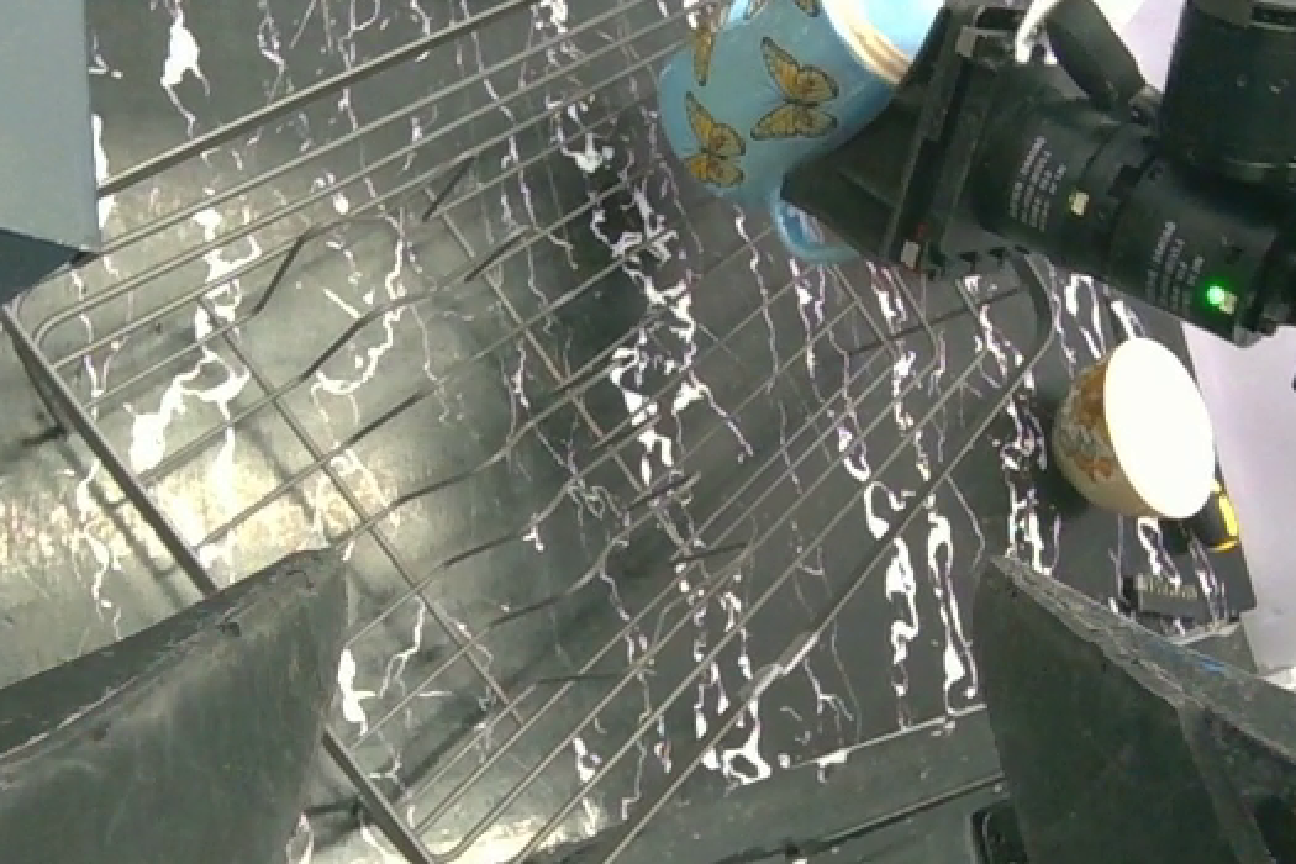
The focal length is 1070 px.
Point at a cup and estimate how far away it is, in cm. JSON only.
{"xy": [781, 75], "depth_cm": 43.0}
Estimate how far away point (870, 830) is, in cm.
54.6
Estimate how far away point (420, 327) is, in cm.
46.3
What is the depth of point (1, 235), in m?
0.151
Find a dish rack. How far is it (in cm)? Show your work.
Location: (425, 346)
Edges: (359, 65), (810, 650)
Size in the image = sqrt((810 - 359)^2 + (650 - 65)^2) = 739 px
True size: about 34.9 cm
Distance from the camera = focal length * true size / size in the image = 1070 * 34.9 / 739 = 50.5 cm
